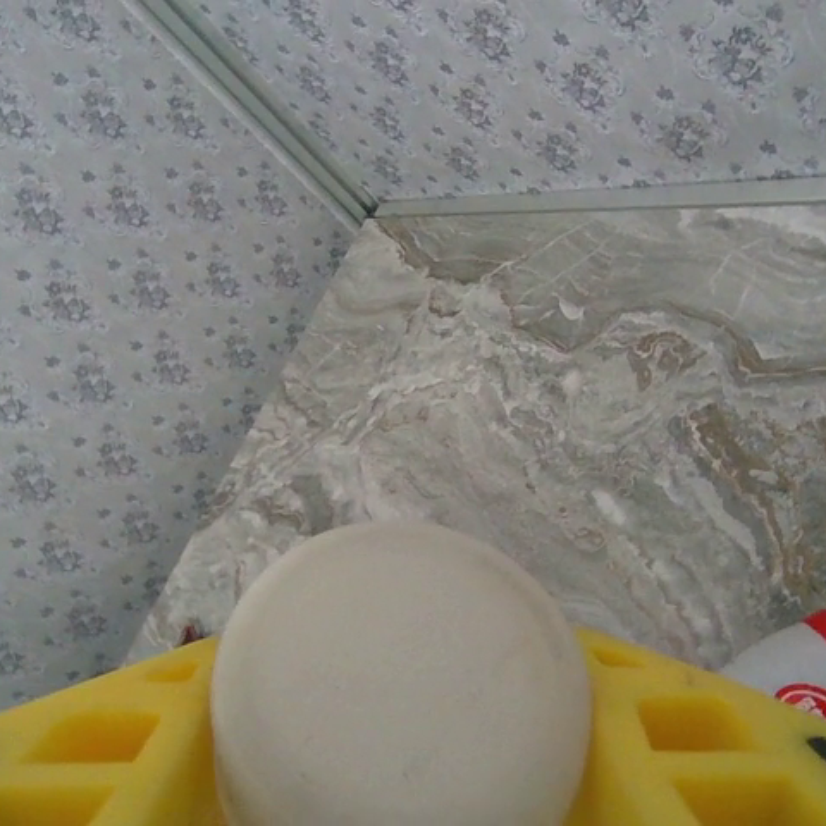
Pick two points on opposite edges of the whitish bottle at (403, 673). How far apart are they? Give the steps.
Real size: about 3.8 cm
Edge pixels: (212, 673), (587, 673)
Size in pixels = 587 - 212 = 375 px
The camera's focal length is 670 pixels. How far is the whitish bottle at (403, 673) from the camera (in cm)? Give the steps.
Depth = focal length * real size / size in pixels = 670 * 3.8 / 375 = 6.8 cm
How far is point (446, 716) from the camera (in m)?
0.063
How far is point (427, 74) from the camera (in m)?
0.596
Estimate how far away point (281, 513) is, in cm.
66.5
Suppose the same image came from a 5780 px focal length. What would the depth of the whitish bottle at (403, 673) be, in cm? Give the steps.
Depth = focal length * real size / size in pixels = 5780 * 3.8 / 375 = 58.6 cm
